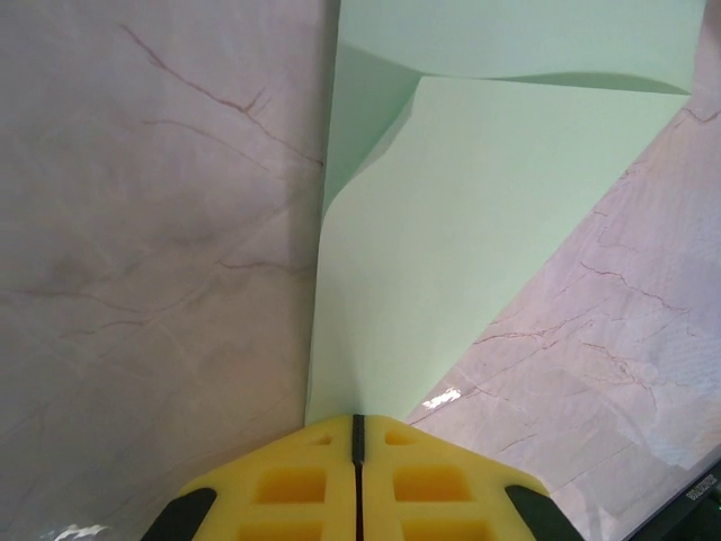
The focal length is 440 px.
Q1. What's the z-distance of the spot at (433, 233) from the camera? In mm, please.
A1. 86

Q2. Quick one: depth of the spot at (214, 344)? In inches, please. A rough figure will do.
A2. 3

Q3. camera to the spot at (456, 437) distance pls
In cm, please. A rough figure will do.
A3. 12

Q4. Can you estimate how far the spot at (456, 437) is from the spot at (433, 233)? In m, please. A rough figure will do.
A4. 0.06

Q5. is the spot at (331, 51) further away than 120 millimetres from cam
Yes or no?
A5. No

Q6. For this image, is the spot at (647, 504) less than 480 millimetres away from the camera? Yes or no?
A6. Yes

